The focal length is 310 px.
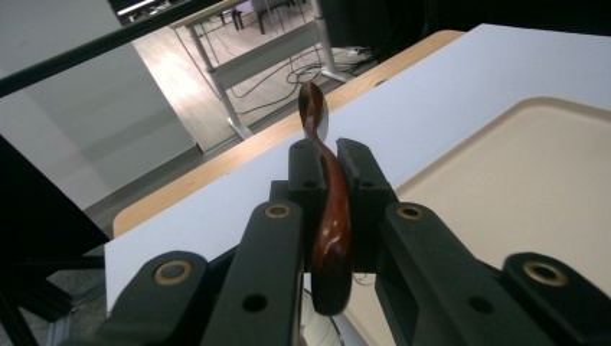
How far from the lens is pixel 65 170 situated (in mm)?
1525

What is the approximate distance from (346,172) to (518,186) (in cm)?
30.5

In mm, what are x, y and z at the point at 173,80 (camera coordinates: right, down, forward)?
(-1318, -934, 3141)

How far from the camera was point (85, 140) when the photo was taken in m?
1.514

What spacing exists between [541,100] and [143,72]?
5.308ft

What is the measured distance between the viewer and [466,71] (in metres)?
0.521

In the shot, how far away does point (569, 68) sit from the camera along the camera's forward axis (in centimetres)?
45.1

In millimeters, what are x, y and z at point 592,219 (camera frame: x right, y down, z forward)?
(257, 42, 276)

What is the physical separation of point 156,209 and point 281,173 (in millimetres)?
218

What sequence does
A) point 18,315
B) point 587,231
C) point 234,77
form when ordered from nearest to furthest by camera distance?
point 587,231 < point 18,315 < point 234,77

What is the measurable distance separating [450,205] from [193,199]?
13.54 inches

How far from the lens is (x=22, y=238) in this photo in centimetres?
106.9

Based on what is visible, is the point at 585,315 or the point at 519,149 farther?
the point at 519,149

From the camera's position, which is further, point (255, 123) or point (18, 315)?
point (255, 123)

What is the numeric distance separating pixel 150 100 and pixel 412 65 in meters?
1.420

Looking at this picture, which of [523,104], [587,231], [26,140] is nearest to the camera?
[587,231]

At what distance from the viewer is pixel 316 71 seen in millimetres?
2350

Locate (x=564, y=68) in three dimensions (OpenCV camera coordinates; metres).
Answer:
(0.382, -0.153, 0.454)

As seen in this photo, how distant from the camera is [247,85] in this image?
2.526 m

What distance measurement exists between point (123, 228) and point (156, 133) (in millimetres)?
1323

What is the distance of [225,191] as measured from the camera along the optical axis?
45.6 cm

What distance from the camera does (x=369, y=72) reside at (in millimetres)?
658

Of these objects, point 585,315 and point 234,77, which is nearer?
point 585,315
